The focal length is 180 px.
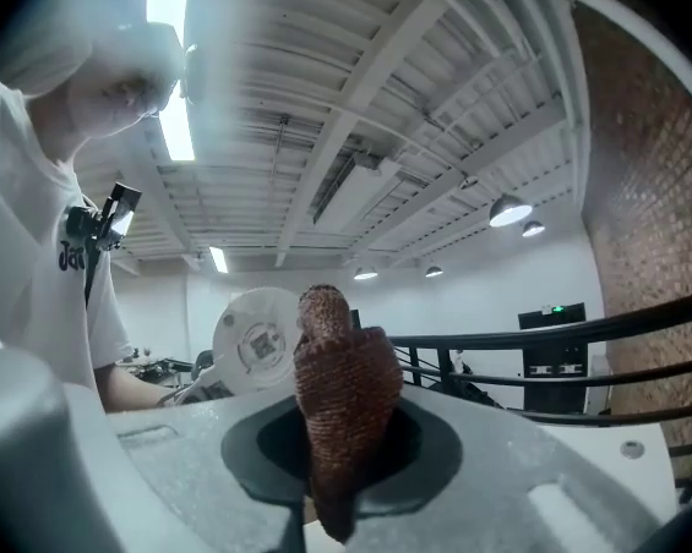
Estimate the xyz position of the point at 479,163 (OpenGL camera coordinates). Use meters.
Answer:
(1.731, 1.499, -1.897)

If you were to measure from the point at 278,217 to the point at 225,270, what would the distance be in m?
1.49

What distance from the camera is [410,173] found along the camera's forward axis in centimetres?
239.2

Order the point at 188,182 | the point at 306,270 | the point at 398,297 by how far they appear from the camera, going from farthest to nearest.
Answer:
1. the point at 398,297
2. the point at 306,270
3. the point at 188,182

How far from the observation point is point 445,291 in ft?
19.18

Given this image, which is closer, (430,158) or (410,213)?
(430,158)

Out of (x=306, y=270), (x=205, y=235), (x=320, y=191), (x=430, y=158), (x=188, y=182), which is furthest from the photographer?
(x=306, y=270)

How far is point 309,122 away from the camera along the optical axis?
1490mm

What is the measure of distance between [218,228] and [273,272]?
71.53 inches

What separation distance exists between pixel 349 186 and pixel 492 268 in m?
4.90

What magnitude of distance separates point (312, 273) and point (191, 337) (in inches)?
129.52

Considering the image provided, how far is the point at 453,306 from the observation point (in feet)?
18.28

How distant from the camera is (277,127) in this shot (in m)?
1.47

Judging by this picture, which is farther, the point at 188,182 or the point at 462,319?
the point at 462,319

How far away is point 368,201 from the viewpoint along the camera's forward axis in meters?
2.43

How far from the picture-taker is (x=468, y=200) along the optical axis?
3202 mm

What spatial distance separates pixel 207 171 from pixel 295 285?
3.31 meters

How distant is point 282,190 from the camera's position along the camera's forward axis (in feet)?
7.84

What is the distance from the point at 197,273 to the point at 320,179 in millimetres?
3615

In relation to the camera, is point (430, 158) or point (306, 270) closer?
point (430, 158)

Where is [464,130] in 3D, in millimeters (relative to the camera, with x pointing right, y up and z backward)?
(1385, 1740, -1632)

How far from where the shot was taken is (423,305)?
6445 millimetres

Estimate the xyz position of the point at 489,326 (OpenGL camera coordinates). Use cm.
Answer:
(427.3, -144.7, -457.7)
